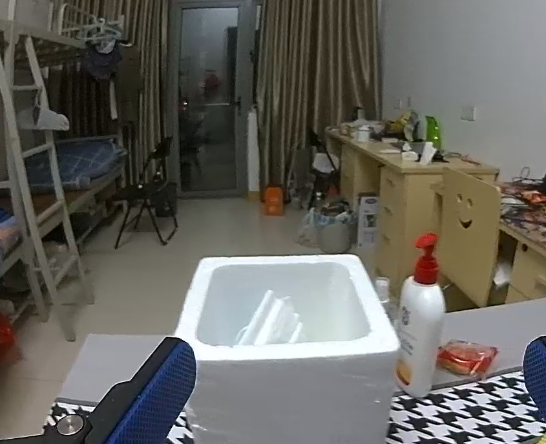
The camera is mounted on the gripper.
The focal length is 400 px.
Which has the larger distance to the camera, the point at column 510, row 44 or the point at column 267, row 247? the point at column 267, row 247
What distance separates the point at column 243, row 427 from the camera? Roughly is fine. 1 ft
I'm trying to figure out if the point at column 128, row 103 or the point at column 96, row 28 is closer to the camera. Which? the point at column 96, row 28
What depth does the camera see the point at column 500, row 143 at? Roughly is fine. 6 ft
How far away does the point at column 510, row 242 sit from the point where this was shot? Roughly is fine. 4 ft
how far between the point at column 243, row 427 and the point at column 267, row 247
Roughly is fine. 8 ft
Can you measure the point at column 510, row 242 to the point at column 500, row 143? Roughly is fine. 3 ft
